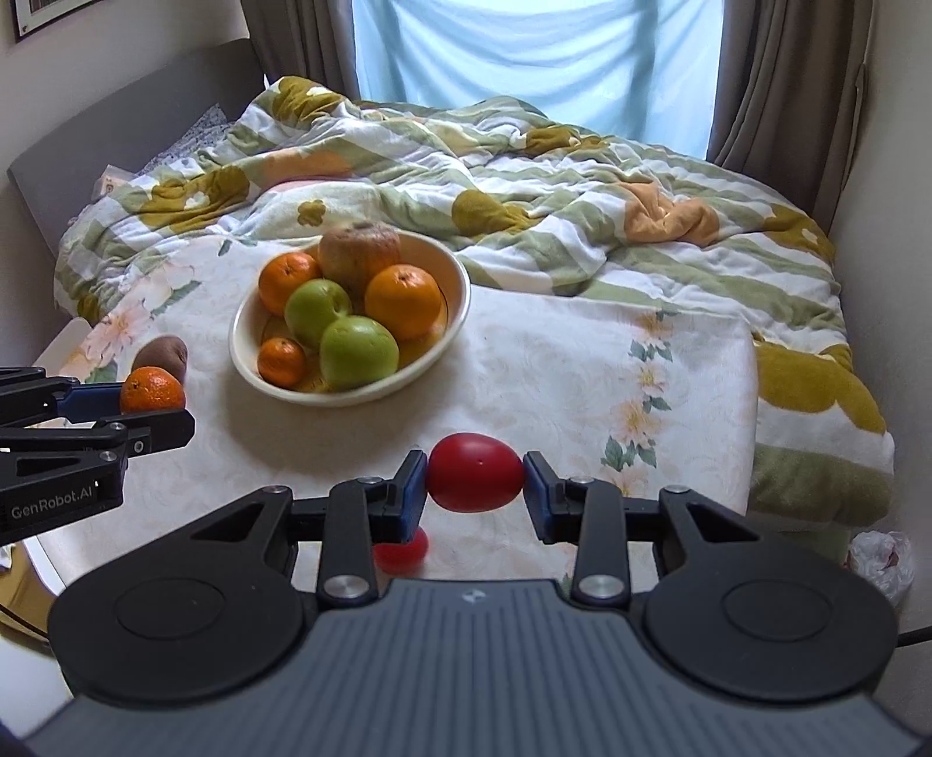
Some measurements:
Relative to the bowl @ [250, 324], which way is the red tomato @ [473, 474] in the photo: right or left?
Right
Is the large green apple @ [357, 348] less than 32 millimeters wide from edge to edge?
No
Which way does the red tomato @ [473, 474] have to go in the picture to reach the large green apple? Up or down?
Up
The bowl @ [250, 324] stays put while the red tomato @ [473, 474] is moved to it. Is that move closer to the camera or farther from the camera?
Farther
